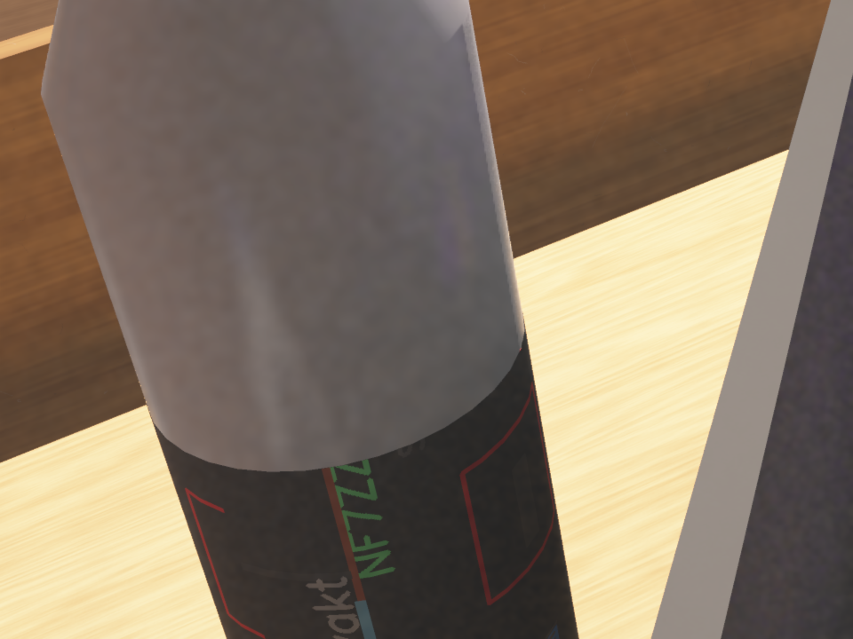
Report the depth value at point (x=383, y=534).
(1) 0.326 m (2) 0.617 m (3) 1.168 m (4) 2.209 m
1
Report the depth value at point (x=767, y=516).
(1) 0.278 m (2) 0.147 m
1
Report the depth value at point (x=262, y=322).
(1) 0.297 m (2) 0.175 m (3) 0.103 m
1
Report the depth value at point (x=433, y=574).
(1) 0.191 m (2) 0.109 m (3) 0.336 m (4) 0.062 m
3
